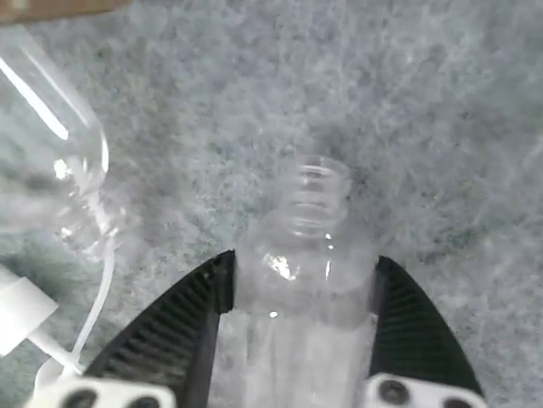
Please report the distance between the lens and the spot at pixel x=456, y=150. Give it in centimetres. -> 12 centimetres
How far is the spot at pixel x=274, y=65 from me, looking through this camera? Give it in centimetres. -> 11 centimetres
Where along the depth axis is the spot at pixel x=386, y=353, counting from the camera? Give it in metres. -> 0.09 metres
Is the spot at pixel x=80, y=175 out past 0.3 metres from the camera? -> No
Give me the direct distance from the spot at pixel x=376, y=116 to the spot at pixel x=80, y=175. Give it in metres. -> 0.10 metres
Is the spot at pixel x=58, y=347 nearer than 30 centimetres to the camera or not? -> Yes
